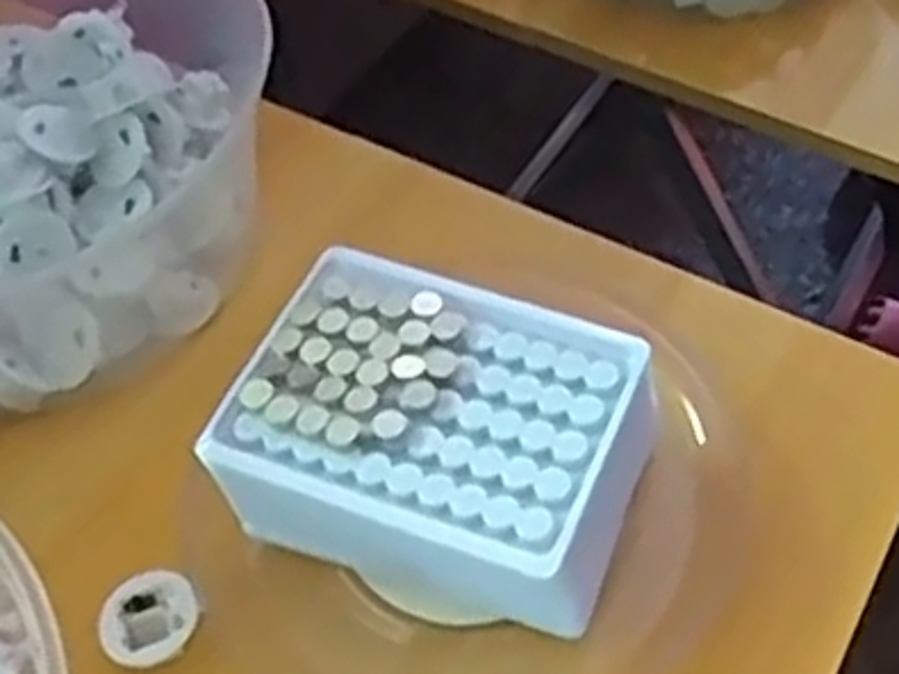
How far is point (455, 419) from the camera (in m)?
0.424
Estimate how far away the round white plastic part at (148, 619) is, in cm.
43.6
